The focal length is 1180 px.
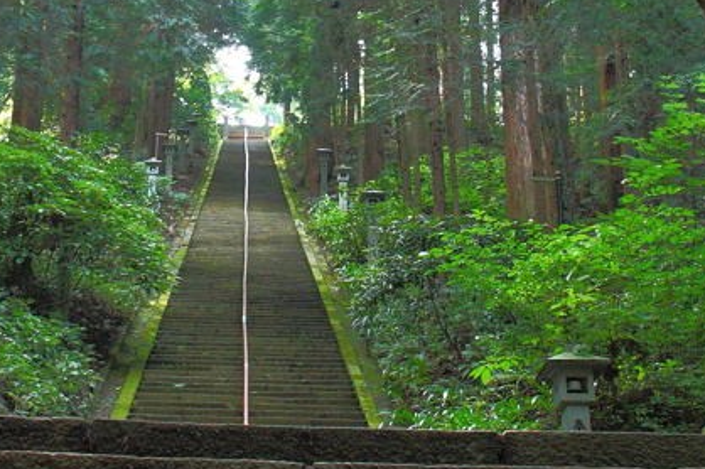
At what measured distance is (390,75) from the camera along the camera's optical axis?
746 inches

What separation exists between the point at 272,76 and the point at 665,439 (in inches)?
960

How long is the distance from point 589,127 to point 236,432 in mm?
13517

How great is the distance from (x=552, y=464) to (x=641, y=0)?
10.7 m

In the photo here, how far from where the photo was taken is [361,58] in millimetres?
26094

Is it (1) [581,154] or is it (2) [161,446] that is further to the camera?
(1) [581,154]

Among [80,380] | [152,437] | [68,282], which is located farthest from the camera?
[68,282]

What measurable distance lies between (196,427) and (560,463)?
160cm

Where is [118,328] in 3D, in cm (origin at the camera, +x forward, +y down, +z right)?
(1460, 117, -292)

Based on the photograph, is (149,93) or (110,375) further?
(149,93)

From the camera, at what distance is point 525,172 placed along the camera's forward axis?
650 inches

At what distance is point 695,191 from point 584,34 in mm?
2774

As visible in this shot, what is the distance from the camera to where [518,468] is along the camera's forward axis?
4.88m

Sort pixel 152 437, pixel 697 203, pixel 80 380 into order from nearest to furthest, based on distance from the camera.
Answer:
pixel 152 437 → pixel 80 380 → pixel 697 203

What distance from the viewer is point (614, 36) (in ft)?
54.5

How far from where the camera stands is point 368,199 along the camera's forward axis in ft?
66.2

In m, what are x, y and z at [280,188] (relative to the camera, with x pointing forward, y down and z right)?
(32.62, -1.29, -2.01)

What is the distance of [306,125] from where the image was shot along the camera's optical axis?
33.2m

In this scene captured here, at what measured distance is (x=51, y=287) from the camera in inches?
532

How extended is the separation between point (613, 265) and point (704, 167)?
7.35 m

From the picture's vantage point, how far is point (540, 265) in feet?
31.8

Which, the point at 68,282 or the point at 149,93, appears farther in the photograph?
the point at 149,93

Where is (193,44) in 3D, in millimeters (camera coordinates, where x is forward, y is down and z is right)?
(22575, -3677, -3093)
